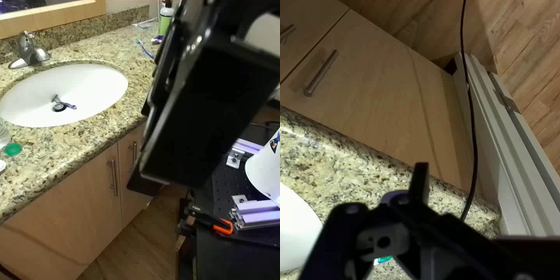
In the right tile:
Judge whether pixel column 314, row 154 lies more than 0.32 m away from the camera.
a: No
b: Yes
b
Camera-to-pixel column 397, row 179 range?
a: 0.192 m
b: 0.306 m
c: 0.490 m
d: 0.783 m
c
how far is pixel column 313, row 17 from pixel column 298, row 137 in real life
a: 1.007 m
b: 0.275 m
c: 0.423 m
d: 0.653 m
c
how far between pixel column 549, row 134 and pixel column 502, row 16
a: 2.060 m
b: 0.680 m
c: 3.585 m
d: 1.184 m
b
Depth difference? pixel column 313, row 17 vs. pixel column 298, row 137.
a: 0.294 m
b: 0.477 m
a
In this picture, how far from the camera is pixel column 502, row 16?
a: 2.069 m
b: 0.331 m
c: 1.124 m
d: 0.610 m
c
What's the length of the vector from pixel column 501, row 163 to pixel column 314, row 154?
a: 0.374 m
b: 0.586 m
a
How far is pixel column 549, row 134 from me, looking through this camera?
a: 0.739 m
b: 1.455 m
b
